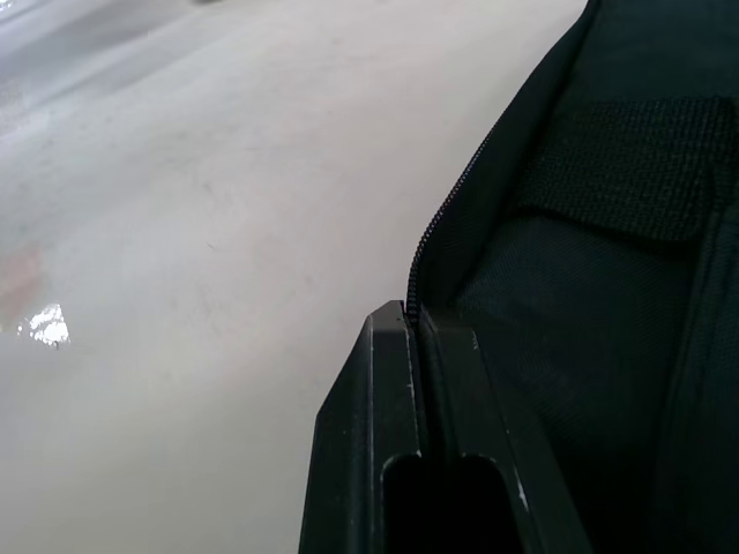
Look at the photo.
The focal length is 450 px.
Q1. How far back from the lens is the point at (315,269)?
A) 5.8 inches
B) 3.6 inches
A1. A) 5.8 inches

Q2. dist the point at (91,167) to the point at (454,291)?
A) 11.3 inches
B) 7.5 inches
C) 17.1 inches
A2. B) 7.5 inches

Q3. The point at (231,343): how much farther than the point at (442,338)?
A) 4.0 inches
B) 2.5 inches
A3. B) 2.5 inches

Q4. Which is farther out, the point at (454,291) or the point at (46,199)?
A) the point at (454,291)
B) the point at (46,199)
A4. B) the point at (46,199)

